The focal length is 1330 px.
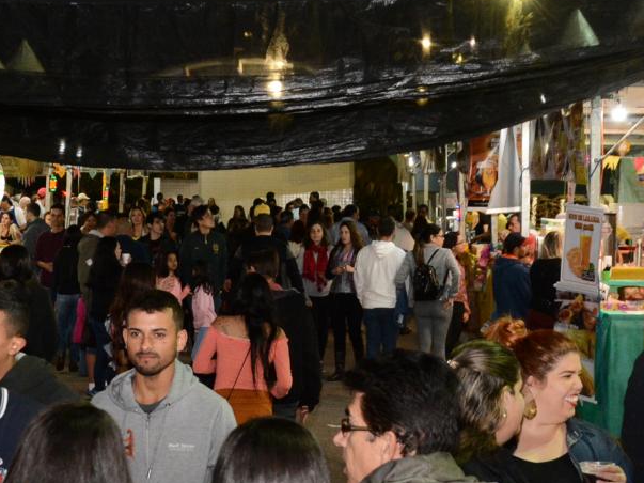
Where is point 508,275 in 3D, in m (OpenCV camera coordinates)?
(2.16, 0.40, 15.52)

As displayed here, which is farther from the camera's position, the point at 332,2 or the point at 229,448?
the point at 332,2

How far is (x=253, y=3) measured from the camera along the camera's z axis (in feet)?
18.8

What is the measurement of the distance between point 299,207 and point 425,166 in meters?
2.95

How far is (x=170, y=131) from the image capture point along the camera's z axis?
6686 millimetres

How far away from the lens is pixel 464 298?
18.4 m

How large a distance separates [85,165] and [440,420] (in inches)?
165

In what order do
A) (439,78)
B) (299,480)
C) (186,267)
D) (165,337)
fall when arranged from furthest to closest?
(186,267)
(439,78)
(165,337)
(299,480)

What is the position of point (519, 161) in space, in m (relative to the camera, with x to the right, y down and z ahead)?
(2.03, -0.82, 13.92)

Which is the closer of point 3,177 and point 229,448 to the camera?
point 229,448

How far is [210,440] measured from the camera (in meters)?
4.96

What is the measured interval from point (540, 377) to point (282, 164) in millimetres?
3002

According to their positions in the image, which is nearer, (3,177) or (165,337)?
(165,337)

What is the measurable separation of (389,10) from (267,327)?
2403mm

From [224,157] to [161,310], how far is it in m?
2.07

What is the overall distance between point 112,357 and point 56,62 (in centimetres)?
786

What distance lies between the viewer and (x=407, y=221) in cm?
3091

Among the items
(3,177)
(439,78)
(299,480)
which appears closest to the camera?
(299,480)

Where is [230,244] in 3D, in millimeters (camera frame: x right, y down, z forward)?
(-1625, 49, 23387)

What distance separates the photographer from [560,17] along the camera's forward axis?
5.89 m

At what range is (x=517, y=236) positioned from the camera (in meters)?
15.2

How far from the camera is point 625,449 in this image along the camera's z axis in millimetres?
6413

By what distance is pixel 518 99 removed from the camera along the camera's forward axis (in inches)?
258
